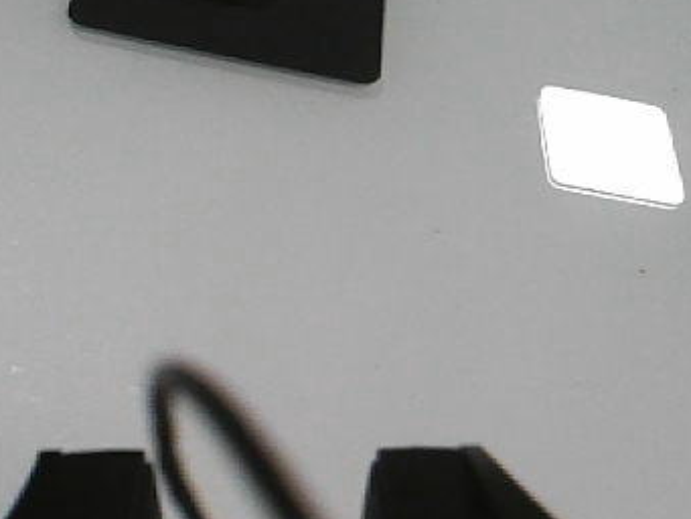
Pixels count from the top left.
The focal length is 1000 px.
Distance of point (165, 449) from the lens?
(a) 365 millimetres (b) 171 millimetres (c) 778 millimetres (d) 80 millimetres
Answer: (a)
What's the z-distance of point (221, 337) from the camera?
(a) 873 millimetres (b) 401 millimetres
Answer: (b)
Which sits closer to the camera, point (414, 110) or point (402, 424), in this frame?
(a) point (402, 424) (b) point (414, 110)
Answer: (a)
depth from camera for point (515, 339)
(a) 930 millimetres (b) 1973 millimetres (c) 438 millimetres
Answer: (c)
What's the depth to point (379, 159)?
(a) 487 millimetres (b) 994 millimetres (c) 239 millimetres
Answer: (a)
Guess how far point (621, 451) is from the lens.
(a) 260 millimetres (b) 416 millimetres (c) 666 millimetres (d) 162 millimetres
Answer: (b)
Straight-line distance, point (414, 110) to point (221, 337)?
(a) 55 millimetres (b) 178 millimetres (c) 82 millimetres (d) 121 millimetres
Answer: (b)
